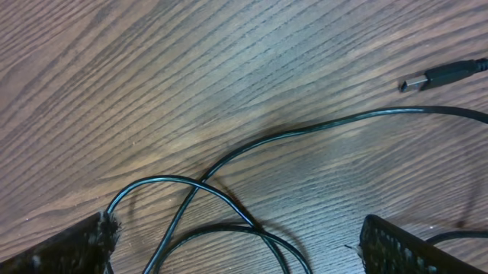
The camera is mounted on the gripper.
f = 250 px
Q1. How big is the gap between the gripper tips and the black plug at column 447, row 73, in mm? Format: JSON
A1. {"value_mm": 171}

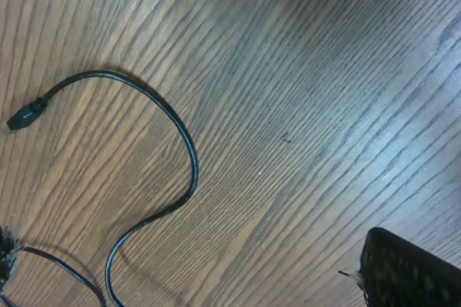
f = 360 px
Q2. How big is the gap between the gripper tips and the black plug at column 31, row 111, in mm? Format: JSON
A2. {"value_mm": 224}

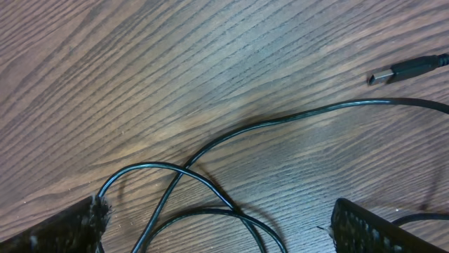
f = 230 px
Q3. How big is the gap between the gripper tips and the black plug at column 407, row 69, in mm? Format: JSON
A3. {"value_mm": 168}

